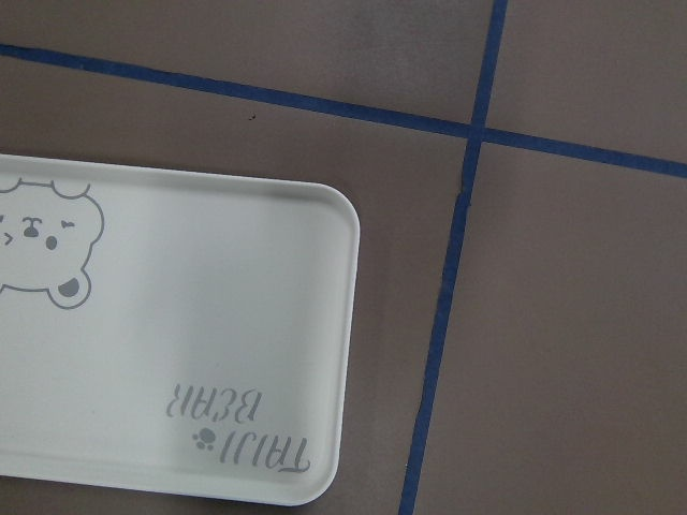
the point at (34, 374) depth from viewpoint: 353mm
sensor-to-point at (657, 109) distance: 355mm
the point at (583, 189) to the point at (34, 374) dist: 414mm
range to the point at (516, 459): 352mm
